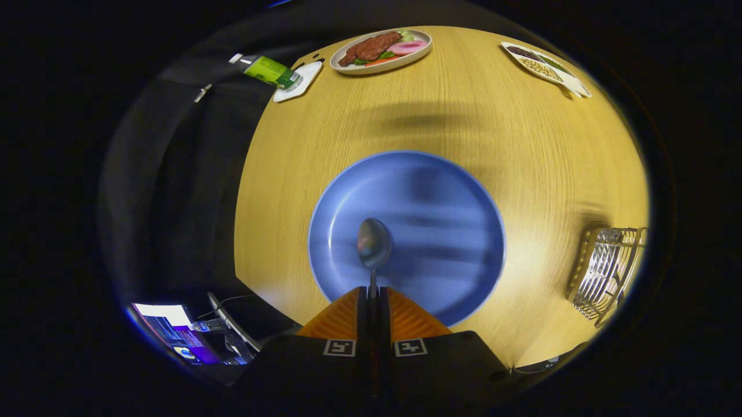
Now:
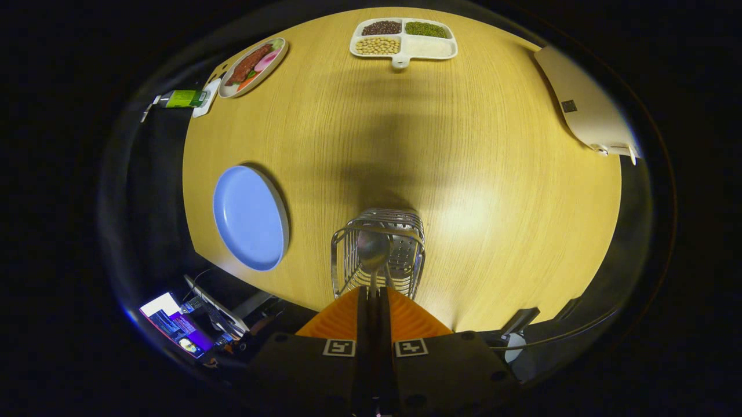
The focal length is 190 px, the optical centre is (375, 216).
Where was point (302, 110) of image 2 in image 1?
[500, 104]
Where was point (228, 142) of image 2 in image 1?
[353, 124]
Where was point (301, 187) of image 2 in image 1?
[516, 201]
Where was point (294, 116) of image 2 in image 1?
[489, 107]
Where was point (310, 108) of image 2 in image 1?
[510, 104]
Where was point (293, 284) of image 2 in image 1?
hidden
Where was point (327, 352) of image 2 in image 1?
on the gripper
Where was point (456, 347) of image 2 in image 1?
on the gripper
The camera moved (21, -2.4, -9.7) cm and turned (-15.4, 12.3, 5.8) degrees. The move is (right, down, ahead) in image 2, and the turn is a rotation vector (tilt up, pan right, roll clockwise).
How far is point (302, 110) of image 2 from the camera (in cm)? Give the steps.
Same point in image 1: (500, 104)
Lens distortion: too large to triangulate
Depth ≈ 22.6 cm
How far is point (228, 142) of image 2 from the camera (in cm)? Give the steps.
Same point in image 1: (353, 124)
Lens distortion: too large to triangulate
Depth ≈ 27.7 cm
